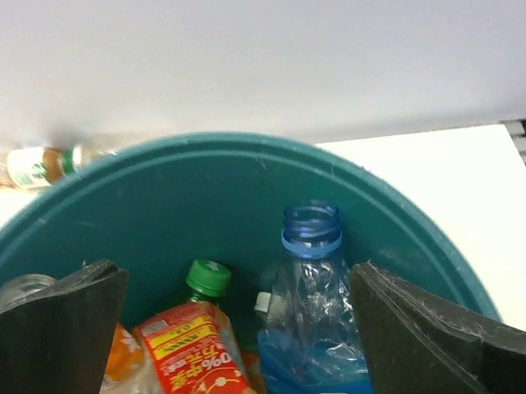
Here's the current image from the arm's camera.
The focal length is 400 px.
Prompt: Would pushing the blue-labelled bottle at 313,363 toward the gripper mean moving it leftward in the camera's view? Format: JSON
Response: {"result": "yes"}

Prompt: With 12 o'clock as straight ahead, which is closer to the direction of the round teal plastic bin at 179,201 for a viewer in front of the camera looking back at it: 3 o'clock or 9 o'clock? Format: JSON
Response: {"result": "3 o'clock"}

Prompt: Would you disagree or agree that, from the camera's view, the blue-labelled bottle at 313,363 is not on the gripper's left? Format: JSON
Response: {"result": "agree"}

